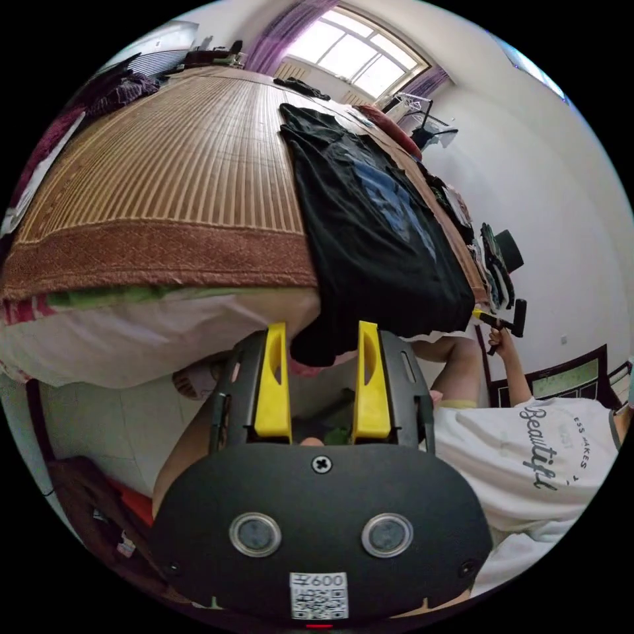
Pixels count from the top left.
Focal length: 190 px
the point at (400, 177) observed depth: 68 cm
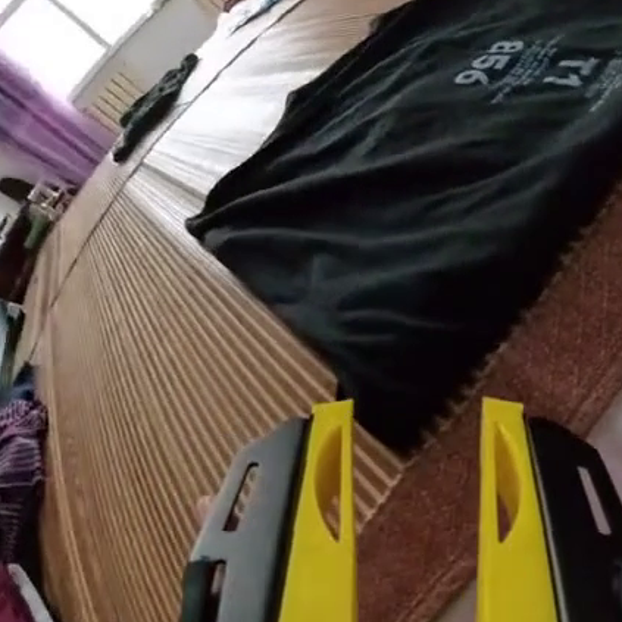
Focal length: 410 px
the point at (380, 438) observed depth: 31 cm
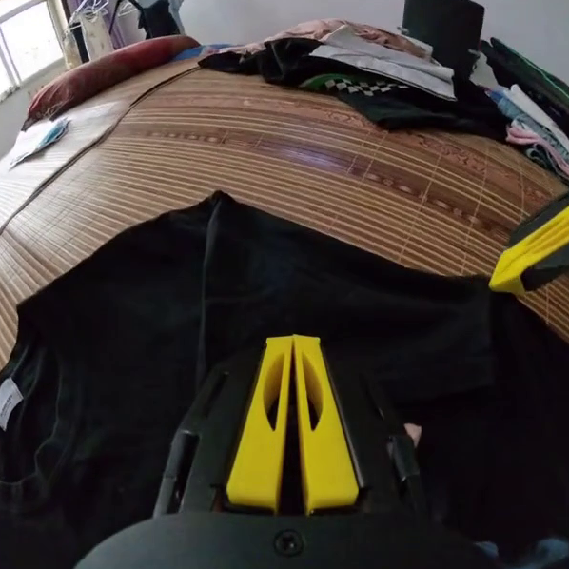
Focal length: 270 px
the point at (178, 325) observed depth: 31 cm
